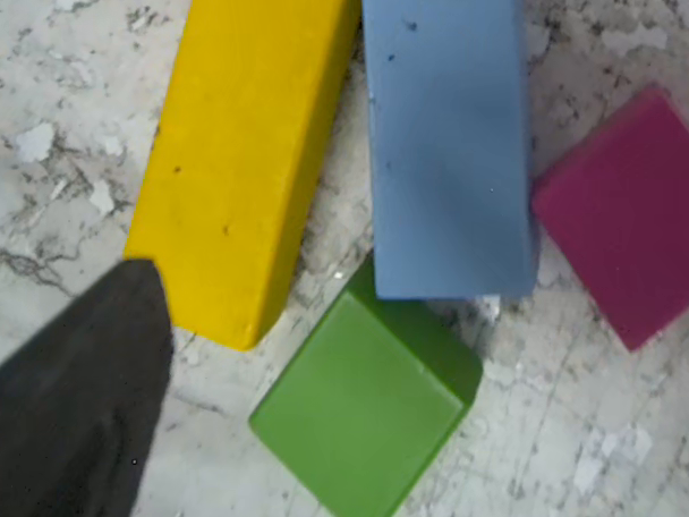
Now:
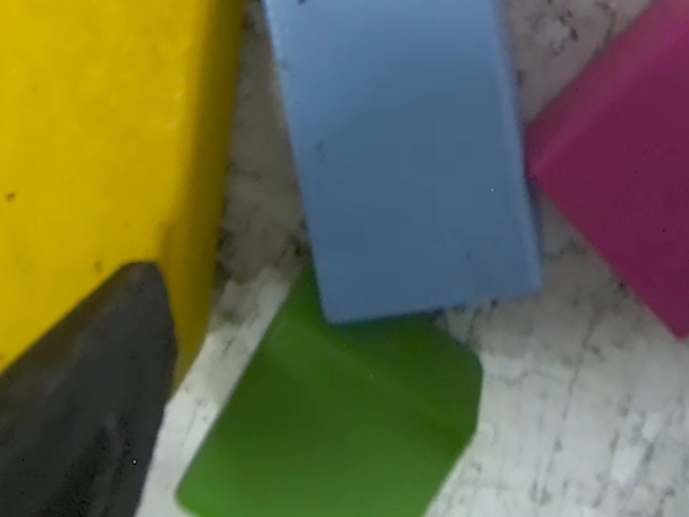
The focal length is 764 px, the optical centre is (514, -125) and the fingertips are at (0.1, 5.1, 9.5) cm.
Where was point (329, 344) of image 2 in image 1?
[374, 319]
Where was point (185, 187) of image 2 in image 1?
[292, 183]
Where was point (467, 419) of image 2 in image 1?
[466, 395]
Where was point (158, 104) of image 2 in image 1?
[285, 118]
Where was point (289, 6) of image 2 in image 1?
[382, 61]
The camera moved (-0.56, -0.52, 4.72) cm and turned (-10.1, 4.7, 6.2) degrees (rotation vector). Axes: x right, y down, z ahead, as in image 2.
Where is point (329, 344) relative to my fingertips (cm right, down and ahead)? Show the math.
Same point in image 1: (374, 319)
Lens distortion: small
Without the rotation = (374, 319) rotated by (10.1, -4.7, -6.2) degrees = (361, 174)
Parallax in y = 174 - 344 = -170 px
Pixels from centre = 174 - (-125) = 299 px
Depth = (focal length * move down - pixels from centre * move ahead) / parallax = (764 * (-0.52) - 299 * 4.72) / (-170) = (-397.28 - 1411.28) / (-170) = -1808.56 / (-170) = 10.6 cm
Right of the camera: about -2.6 cm
Down from the camera: about 6.1 cm
Offset = (right, down, depth) - fingertips = (-2.6, 6.1, 10.6) - (0.1, 5.1, 9.5) = (-2.7, 1.0, 1.1) cm
Is that point where the fingertips would close? maybe
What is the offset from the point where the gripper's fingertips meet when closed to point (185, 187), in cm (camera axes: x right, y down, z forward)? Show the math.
Same point in image 1: (292, 183)
Lens distortion: small
Without the rotation = (292, 183) rotated by (10.1, -4.7, -6.2) degrees = (264, 65)
Parallax in y = 65 - 187 = -122 px
Pixels from centre = 65 - (-125) = 190 px
Depth = (focal length * move down - pixels from centre * move ahead) / parallax = (764 * (-0.52) - 190 * 4.72) / (-122) = (-397.28 - 896.8) / (-122) = -1294.08 / (-122) = 10.6 cm
Right of the camera: about -4.6 cm
Down from the camera: about 4.1 cm
Offset = (right, down, depth) - fingertips = (-4.6, 4.1, 10.6) - (0.1, 5.1, 9.5) = (-4.7, -1.0, 1.1) cm
Is that point where the fingertips would close? maybe
